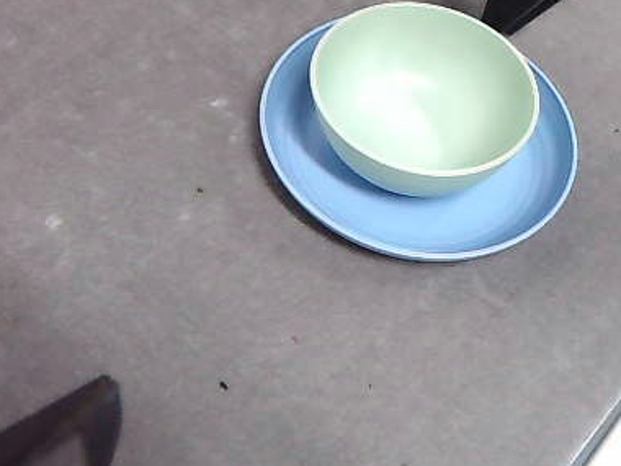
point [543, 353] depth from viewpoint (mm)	403
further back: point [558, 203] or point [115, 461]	point [558, 203]
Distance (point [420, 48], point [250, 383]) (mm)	239
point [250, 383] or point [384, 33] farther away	point [384, 33]
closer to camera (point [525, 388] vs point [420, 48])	point [525, 388]
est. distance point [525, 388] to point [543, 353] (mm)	24
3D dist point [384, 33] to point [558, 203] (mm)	153
